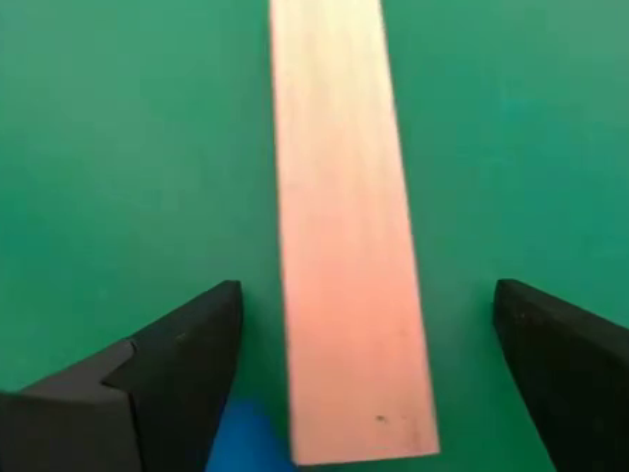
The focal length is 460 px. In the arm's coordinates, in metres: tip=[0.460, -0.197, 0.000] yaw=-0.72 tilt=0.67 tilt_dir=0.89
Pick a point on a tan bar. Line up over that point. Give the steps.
Tan bar: at (349, 218)
Where the gripper would land: (367, 298)
Gap right in the image: about -0.005 m
Gap up in the image: about 0.013 m
Image right, in the arm's axes = (cos(yaw), sin(yaw)) = (cos(-0.72), sin(-0.72)) = (0.752, -0.659)
Image up, in the arm's axes = (-sin(yaw), cos(yaw)) = (0.659, 0.752)
Move = gap right * image right + gap up * image up = -0.005 * (0.752, -0.659) + 0.013 * (0.659, 0.752) = (0.005, 0.013) m
Target = tip + move = (0.460, -0.197) + (0.005, 0.013) = (0.465, -0.184) m
Length of the move = sqrt(0.005^2 + 0.013^2) = 0.014 m
Lined up before moving (within 0.02 m)? 0.014 < 0.02, so yes
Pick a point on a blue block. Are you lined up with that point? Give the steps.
Blue block: at (246, 437)
Where the gripper would land: (367, 298)
Gap right in the image: about -0.027 m
Gap up in the image: about -0.030 m
Image right, in the arm's axes = (cos(yaw), sin(yaw)) = (cos(-0.72), sin(-0.72)) = (0.752, -0.659)
Image up, in the arm's axes = (-sin(yaw), cos(yaw)) = (0.659, 0.752)
Move = gap right * image right + gap up * image up = -0.027 * (0.752, -0.659) + (-0.030) * (0.659, 0.752) = (-0.040, -0.005) m
Target = tip + move = (0.460, -0.197) + (-0.040, -0.005) = (0.420, -0.202) m
Length of the move = sqrt((-0.040)^2 + (-0.005)^2) = 0.040 m
Lined up (within 0.02 m)? 0.040 >= 0.02, so no
